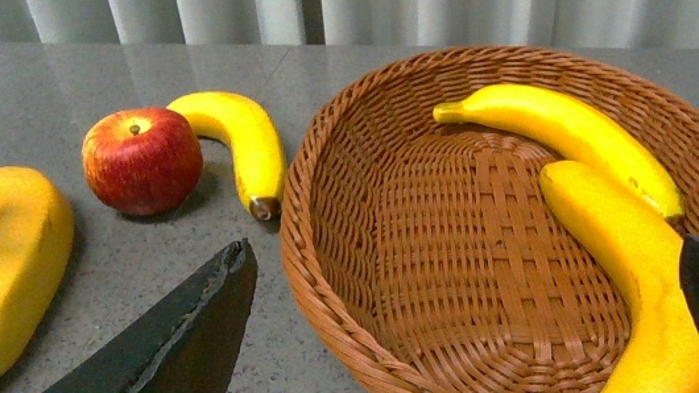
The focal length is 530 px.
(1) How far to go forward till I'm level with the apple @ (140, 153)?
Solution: About 200 mm
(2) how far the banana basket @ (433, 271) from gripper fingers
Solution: About 202 mm
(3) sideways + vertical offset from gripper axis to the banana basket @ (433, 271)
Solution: Right: 5 mm; down: 145 mm
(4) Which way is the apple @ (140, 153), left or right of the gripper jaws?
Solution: Left
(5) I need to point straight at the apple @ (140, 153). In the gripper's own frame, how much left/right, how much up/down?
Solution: Left: 177 mm; down: 105 mm
